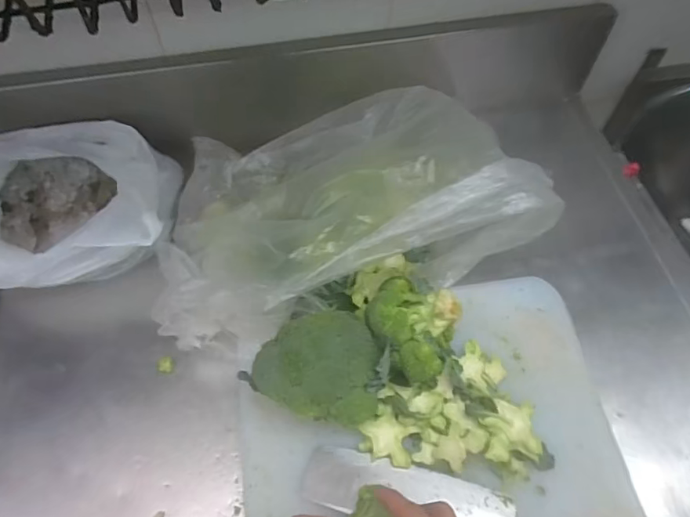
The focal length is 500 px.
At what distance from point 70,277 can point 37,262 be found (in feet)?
0.158

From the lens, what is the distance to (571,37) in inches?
29.44

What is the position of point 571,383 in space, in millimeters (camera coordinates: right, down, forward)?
(253, 140, 566)

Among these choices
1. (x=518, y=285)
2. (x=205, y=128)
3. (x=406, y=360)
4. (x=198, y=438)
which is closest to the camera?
(x=406, y=360)

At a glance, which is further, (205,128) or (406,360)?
(205,128)

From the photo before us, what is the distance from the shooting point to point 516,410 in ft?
1.777

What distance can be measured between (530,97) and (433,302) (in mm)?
470

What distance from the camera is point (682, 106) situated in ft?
3.506

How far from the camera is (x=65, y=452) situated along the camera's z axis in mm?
565

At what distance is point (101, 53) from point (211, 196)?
0.735 feet

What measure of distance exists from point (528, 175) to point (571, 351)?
0.228 m

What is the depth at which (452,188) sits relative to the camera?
0.466 meters

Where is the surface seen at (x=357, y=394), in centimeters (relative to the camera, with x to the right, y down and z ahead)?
(1.2, 13.2, 48.9)

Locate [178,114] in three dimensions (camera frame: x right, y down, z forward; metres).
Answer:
(-0.263, -0.227, 0.795)

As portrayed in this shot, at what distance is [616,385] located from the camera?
23.29 inches

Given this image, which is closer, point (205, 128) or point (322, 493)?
point (322, 493)

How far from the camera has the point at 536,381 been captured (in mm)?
575

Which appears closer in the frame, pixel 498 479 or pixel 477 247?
pixel 498 479

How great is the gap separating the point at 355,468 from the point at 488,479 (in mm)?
139

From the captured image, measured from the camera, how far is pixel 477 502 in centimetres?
50.1

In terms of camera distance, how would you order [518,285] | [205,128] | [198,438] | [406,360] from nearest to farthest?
[406,360] < [198,438] < [518,285] < [205,128]

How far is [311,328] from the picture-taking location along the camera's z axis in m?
0.496

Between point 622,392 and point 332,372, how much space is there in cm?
35.2
